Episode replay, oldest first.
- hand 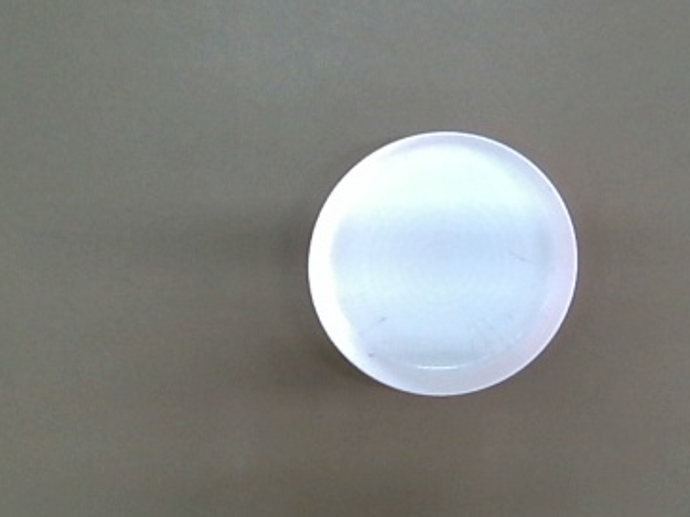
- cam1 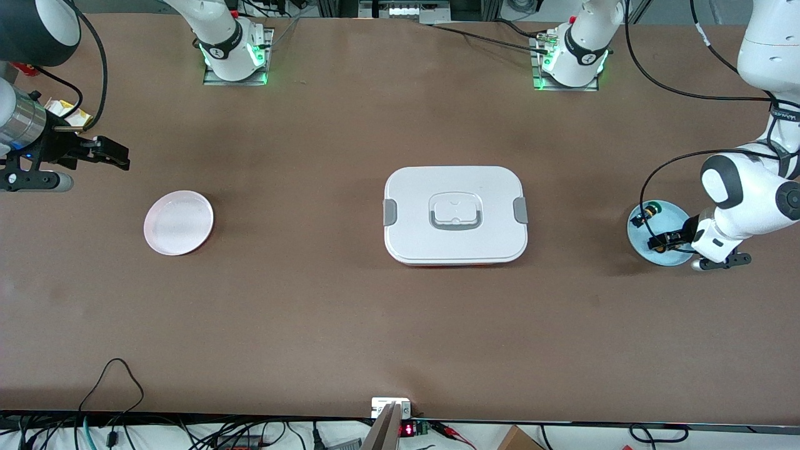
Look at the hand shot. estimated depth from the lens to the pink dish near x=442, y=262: 512 mm.
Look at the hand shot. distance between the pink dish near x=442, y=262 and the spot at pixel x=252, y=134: 157 mm.
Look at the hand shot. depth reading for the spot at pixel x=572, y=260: 498 mm.
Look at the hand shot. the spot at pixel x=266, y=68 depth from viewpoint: 494 mm.
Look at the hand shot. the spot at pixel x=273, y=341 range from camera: 532 mm.
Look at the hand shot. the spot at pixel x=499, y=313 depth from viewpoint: 518 mm.
